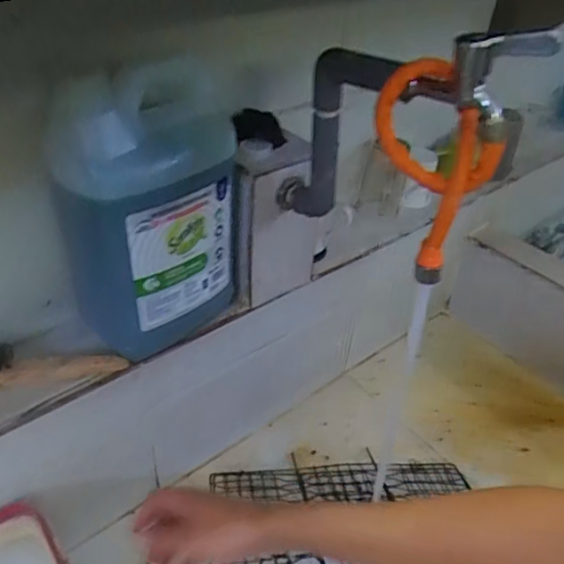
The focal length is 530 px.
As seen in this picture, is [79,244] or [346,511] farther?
[79,244]

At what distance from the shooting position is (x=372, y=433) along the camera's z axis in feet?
2.935

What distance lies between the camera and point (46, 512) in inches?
26.04

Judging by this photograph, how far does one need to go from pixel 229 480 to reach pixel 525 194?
0.795 meters

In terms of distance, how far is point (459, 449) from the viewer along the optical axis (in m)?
0.886

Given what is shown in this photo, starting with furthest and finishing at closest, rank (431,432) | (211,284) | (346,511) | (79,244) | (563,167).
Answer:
(563,167), (431,432), (211,284), (79,244), (346,511)

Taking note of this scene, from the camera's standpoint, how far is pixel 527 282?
105.8 cm

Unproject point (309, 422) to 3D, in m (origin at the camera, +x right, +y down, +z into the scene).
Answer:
(0.046, 0.237, 0.899)

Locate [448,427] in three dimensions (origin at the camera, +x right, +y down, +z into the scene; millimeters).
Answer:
(289, 252, 920)

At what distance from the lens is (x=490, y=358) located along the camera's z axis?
3.266ft

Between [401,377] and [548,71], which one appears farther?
[401,377]

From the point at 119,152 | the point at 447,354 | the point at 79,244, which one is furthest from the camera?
the point at 447,354

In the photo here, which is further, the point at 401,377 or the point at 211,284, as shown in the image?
the point at 401,377

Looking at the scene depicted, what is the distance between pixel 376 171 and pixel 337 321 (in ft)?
0.839

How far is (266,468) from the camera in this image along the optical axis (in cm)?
83.2

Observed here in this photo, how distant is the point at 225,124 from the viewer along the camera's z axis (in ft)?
1.811

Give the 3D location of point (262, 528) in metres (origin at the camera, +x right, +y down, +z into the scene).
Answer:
(-0.016, 0.205, 0.440)

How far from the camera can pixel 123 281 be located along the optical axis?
21.48 inches

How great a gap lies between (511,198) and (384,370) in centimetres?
40.8

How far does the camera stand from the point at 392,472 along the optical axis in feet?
2.720

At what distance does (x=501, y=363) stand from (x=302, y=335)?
0.410 m

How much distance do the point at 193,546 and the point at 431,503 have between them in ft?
0.672

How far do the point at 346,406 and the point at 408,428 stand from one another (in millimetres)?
112
